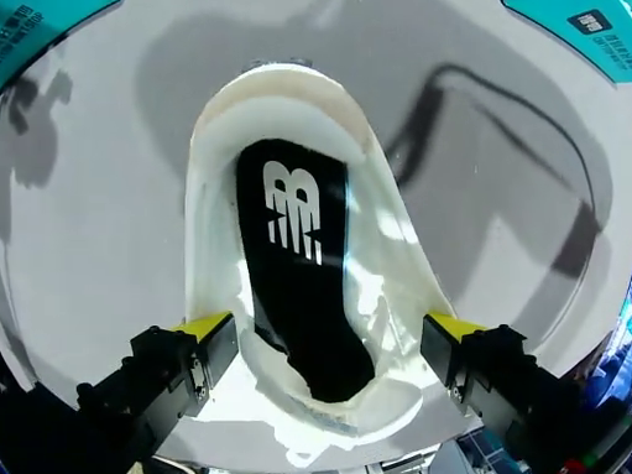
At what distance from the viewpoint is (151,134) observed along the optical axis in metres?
0.161

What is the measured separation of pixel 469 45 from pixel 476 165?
114 millimetres

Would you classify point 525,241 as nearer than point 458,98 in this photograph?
No

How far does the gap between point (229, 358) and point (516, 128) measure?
0.286 meters

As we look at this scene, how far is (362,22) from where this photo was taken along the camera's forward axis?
151 millimetres

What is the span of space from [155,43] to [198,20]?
4.1cm

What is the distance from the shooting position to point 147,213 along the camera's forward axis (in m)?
0.176

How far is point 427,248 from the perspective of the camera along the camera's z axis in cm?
20.0

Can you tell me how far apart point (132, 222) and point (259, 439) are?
28.2cm

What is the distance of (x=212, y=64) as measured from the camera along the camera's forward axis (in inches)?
5.99

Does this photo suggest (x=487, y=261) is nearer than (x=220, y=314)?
No

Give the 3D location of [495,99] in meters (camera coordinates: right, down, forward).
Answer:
(0.161, -0.122, 0.172)

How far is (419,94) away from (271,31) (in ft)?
0.405

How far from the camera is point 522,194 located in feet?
0.644

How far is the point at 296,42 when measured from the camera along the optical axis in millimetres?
153

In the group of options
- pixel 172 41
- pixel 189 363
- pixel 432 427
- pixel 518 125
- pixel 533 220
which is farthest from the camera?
pixel 432 427

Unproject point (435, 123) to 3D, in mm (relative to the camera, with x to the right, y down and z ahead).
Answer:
(93, -88, 175)

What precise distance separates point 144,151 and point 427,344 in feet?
0.728

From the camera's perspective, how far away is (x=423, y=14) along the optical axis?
0.488 ft

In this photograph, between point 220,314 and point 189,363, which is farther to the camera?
point 220,314

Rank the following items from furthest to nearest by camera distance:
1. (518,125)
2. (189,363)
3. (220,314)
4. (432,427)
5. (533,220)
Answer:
(432,427) > (533,220) > (518,125) > (220,314) > (189,363)

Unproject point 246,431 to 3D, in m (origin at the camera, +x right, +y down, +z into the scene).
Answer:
(-0.085, 0.232, 0.242)

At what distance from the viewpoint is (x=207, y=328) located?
0.091 metres
